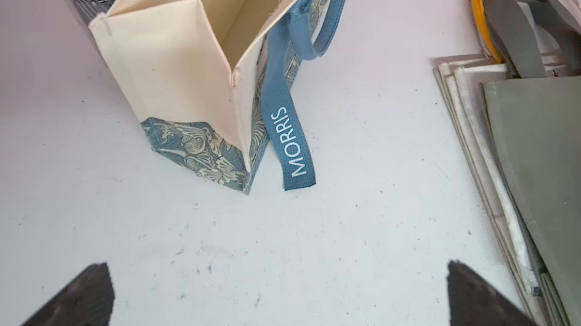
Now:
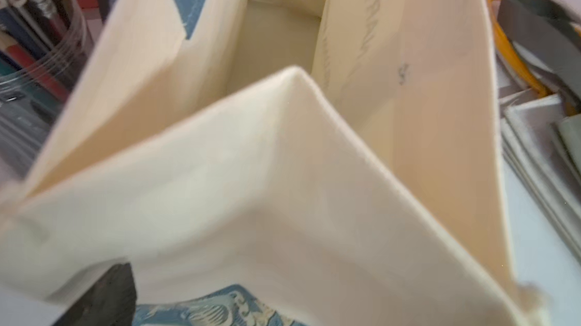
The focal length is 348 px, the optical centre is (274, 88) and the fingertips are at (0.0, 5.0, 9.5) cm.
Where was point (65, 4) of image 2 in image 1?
out of view
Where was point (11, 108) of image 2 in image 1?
[99, 6]
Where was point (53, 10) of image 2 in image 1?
out of view
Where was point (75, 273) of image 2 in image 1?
[115, 61]
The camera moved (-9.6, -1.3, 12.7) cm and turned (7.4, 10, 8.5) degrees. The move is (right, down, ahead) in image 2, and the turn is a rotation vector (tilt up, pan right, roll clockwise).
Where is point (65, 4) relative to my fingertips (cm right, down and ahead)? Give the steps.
Match in image 1: out of view, so can't triangulate
Depth by eye: about 18.1 cm
Right of the camera: about -10.9 cm
Down from the camera: about -4.1 cm
From the fingertips = (right, down, depth) - fingertips = (-10.9, -4.1, 18.1) - (0.0, 5.0, 9.5) = (-10.9, -9.1, 8.6) cm
If I closed now, would that point be between the fingertips? no
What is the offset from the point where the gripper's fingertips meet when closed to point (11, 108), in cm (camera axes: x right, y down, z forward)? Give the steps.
Match in image 1: (99, 6)
Lens distortion: small, but non-square pixels can throw off triangulation
Depth by eye: about 18.2 cm
Right of the camera: about -13.9 cm
Down from the camera: about 1.0 cm
From the fingertips = (right, down, depth) - fingertips = (-13.9, 1.0, 18.2) - (0.0, 5.0, 9.5) = (-13.9, -4.0, 8.7) cm
If I closed now, would that point be between the fingertips? no
